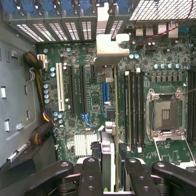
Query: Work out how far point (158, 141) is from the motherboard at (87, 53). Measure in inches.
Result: 8.6 inches.
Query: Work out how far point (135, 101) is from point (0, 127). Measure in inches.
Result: 8.7 inches.
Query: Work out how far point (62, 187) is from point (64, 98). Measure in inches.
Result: 8.5 inches.
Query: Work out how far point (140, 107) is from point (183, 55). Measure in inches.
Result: 5.0 inches.
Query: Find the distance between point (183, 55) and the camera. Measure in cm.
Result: 30.2 centimetres.
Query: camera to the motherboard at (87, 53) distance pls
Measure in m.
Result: 0.297 metres.
